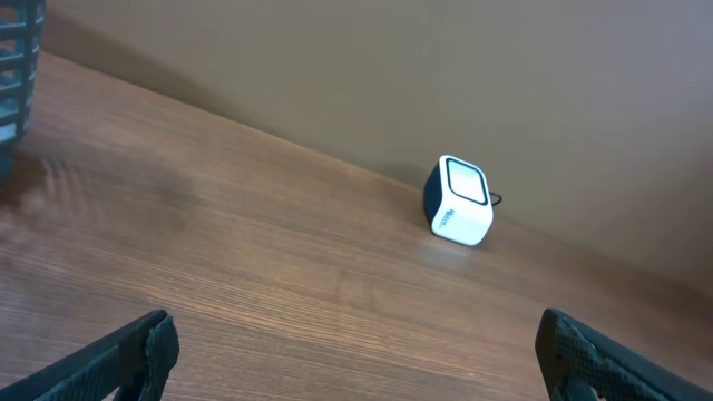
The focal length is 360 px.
Distance of pixel (55, 375) from the lens? Answer: approximately 62 millimeters
Is it the case that pixel (286, 310) is closer to the camera than pixel (144, 322)? (Y/N) Answer: N
Looking at this photo, is pixel (692, 320) or pixel (232, 202) farther from where the picture was taken? Answer: pixel (692, 320)
Pixel (494, 19) is how far from the camera? Answer: approximately 534 millimeters
